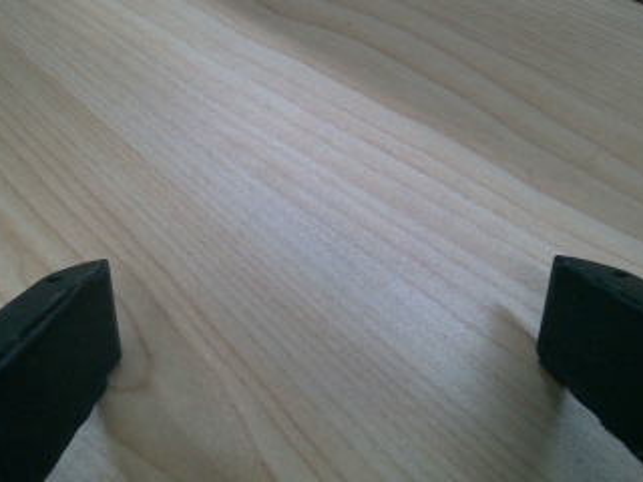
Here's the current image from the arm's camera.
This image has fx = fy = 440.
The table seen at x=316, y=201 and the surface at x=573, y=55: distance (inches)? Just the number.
3.9

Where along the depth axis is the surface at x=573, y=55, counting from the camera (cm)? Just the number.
14.3

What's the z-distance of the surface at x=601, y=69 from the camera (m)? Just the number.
0.141

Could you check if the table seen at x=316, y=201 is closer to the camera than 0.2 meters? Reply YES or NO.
YES

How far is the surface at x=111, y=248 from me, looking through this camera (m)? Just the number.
0.103

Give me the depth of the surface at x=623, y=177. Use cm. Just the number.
12.1

